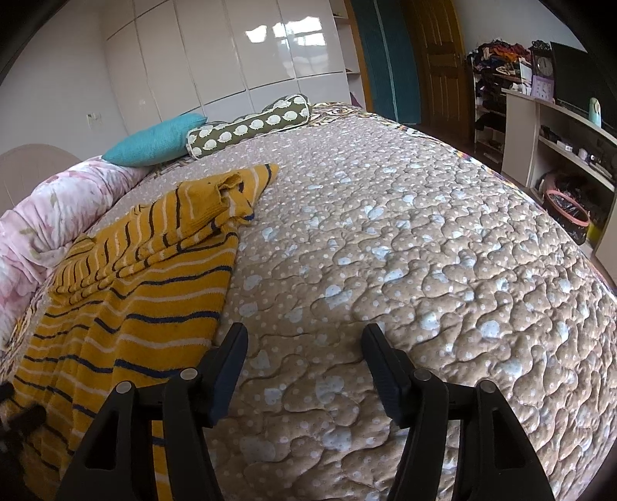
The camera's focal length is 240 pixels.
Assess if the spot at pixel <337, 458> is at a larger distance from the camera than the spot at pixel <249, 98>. No.
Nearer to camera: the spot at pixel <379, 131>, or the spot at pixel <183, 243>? The spot at pixel <183, 243>.
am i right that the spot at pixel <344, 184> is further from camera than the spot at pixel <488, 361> Yes.
